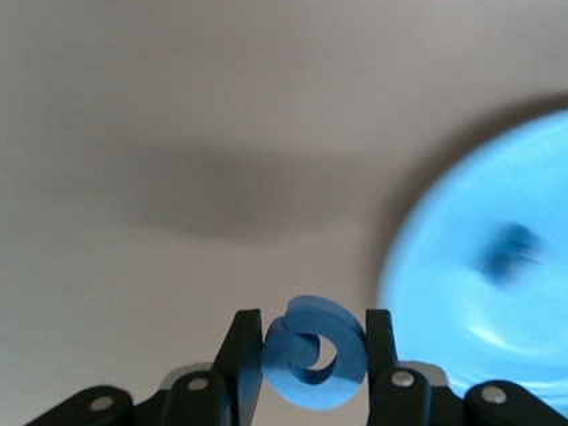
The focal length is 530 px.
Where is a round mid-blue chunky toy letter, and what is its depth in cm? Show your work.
Pixel: (314, 356)
Opposite edges: (298, 406), (333, 302)
Apparent size = √((333 - 298)² + (406 - 302)²) = 110 px
True size ≈ 3.1 cm
Distance from the camera = focal length · true size / apparent size = 530 · 3.1 / 110 = 14.9 cm
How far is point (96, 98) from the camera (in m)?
0.224
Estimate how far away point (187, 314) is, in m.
0.269
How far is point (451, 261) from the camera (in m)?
0.252
